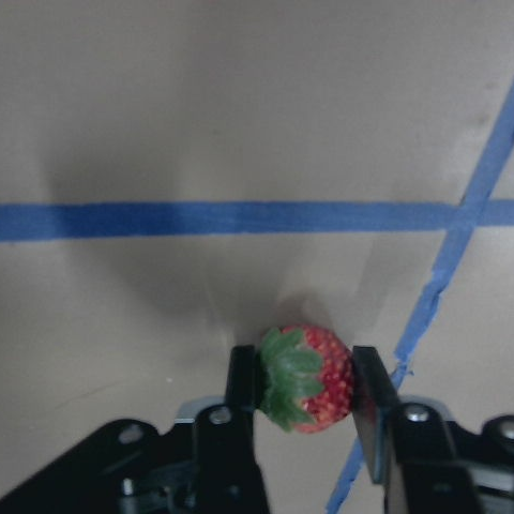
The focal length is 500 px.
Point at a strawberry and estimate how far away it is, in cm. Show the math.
Location: (304, 358)
Edges: (305, 432), (307, 326)
Apparent span = sqrt((307 - 305)**2 + (432 - 326)**2) = 106 px
Physical span ~ 3.0 cm
Distance from the camera = focal length * physical span / apparent span = 500 * 3.0 / 106 = 14.2 cm
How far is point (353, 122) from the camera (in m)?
0.119
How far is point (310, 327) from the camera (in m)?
0.153
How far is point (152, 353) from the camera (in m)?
0.146
